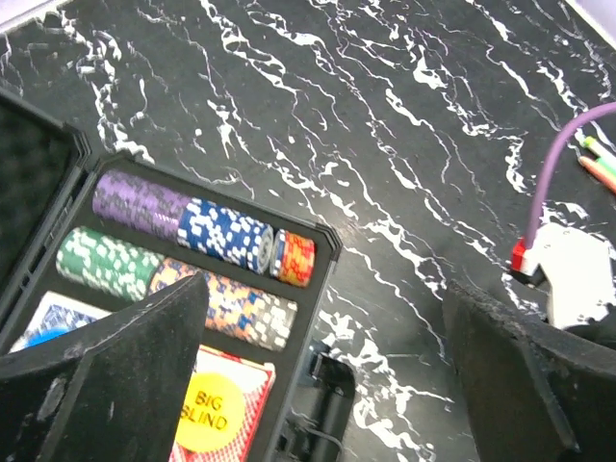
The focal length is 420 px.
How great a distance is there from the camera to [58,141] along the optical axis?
337mm

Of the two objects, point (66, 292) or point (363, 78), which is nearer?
point (66, 292)

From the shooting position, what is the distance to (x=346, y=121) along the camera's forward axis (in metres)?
0.431

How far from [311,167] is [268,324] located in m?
0.173

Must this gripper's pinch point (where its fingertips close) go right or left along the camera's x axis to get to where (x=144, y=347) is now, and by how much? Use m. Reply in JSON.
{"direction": "left", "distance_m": 0.045}

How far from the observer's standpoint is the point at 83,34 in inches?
16.69

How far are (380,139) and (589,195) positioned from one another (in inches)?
9.53

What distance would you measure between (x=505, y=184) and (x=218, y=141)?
301 millimetres

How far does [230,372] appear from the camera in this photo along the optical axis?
296 millimetres

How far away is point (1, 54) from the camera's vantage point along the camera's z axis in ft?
1.341

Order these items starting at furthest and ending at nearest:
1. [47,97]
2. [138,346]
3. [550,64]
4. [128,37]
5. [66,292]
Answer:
[550,64]
[128,37]
[47,97]
[66,292]
[138,346]

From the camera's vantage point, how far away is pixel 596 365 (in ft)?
0.223

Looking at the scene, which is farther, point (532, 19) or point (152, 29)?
point (532, 19)

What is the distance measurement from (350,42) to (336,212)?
0.198 m

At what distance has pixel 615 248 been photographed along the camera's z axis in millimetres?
428

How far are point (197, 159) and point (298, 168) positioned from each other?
9.7 cm

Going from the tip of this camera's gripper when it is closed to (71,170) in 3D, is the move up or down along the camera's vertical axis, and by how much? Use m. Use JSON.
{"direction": "up", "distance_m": 0.066}

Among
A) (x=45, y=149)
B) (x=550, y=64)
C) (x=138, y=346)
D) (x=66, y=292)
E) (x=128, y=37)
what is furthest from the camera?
(x=550, y=64)

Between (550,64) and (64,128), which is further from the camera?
(550,64)

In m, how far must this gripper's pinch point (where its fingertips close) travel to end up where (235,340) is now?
0.184

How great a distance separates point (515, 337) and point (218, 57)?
0.422 m

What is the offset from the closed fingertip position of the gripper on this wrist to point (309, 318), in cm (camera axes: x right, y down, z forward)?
(-0.4, 4.8, 17.4)

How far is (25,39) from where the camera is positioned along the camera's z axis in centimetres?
41.5

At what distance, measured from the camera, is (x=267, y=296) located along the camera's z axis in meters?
0.315

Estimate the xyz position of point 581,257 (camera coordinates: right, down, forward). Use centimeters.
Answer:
(18.7, 1.8, 27.2)

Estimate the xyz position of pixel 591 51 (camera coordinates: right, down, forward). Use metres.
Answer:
(0.351, -0.222, 0.495)

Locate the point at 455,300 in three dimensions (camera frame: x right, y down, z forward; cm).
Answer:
(4.9, 2.3, 13.4)
